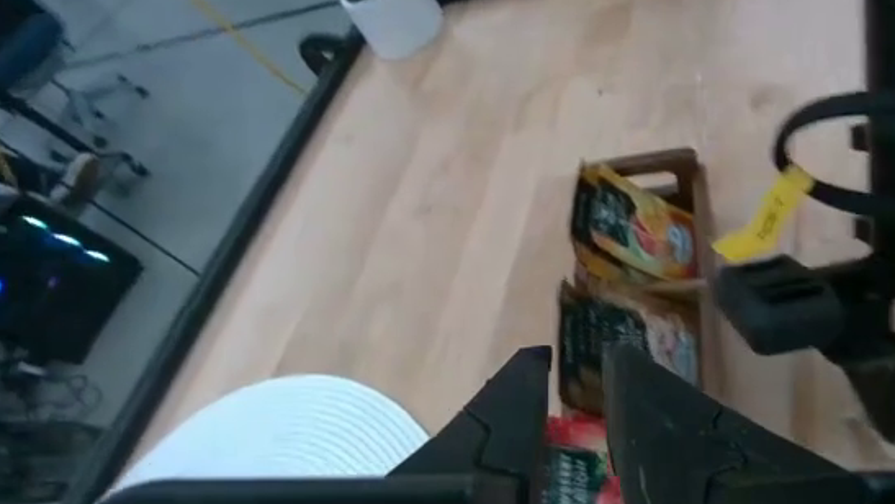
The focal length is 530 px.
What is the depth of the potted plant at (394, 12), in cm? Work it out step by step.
Real span ≈ 10.3 cm
Edge pixels: (347, 12), (440, 12)
Apparent span = 440 - 347 = 93 px
Depth = focal length × real span / apparent span = 530 × 10.3 / 93 = 58.7 cm
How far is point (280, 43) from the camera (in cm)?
298.9
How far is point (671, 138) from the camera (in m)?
0.405
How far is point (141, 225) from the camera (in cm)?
247.4
